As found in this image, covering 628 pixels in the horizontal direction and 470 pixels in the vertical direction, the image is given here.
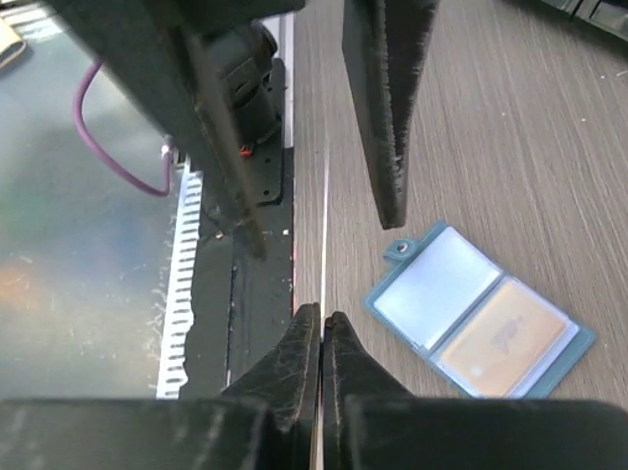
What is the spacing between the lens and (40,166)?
0.609 metres

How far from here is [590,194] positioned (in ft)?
1.364

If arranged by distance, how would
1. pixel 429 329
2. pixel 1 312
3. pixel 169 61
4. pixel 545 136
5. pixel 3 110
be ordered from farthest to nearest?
pixel 3 110 > pixel 1 312 > pixel 545 136 > pixel 429 329 > pixel 169 61

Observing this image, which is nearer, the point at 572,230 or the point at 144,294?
the point at 572,230

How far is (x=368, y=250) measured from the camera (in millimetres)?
447

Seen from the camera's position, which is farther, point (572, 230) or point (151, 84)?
point (572, 230)

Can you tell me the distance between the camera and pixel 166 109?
120mm

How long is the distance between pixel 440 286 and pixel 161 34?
13.23 inches

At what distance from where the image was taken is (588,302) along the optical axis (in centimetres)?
37.5

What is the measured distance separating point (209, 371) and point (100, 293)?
155mm

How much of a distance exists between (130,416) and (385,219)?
0.134 metres

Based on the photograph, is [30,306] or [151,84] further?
[30,306]

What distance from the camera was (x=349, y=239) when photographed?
1.500ft

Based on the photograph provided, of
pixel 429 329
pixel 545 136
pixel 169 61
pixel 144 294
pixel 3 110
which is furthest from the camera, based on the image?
pixel 3 110

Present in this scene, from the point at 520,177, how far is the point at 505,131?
2.13 inches

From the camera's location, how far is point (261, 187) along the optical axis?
0.502 m

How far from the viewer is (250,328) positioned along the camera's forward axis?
17.35 inches

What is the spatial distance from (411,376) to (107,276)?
32.5 centimetres

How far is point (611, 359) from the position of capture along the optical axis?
352mm

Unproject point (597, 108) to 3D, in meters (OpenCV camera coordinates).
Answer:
(0.269, -0.120, 0.452)

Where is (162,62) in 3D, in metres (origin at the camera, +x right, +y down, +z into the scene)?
(-0.034, -0.038, 0.111)

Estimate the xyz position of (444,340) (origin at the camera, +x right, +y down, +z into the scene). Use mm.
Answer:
(104, 85, 380)

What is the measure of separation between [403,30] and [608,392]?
1.120ft
